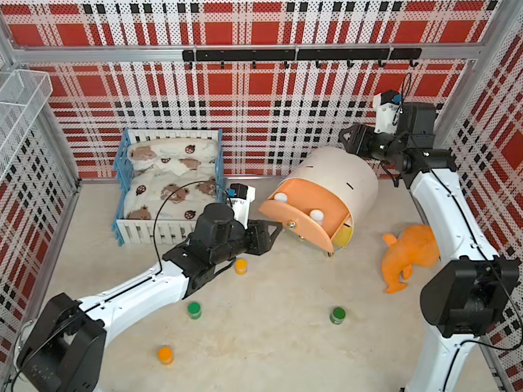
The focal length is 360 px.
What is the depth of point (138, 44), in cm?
91.9
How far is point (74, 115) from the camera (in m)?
1.110
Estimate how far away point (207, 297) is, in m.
0.958
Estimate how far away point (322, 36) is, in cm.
90.7
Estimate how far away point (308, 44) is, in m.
0.919
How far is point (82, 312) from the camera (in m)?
0.471
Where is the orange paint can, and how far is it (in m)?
(164, 355), 0.834 m
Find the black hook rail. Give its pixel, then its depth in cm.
(284, 55), 89.8 cm
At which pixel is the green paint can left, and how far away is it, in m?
(194, 310), 0.901 m
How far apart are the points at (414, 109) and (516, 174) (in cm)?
38.2
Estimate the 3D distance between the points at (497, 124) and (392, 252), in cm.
40.8
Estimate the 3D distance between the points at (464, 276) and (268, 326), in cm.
50.9
